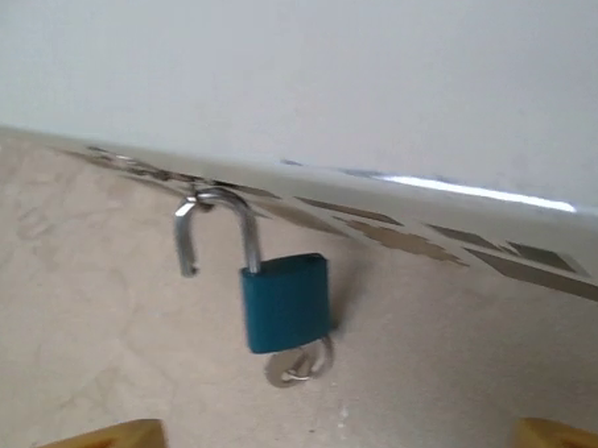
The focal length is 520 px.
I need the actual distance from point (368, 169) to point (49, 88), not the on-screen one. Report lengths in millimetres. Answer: 101 mm
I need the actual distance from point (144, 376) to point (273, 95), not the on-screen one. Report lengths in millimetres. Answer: 168 mm
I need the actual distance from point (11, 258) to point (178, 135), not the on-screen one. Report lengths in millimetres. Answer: 291 mm
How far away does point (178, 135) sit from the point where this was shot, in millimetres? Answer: 88 mm
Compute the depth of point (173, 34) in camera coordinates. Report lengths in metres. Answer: 0.097 m
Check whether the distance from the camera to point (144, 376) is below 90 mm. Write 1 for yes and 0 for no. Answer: 0
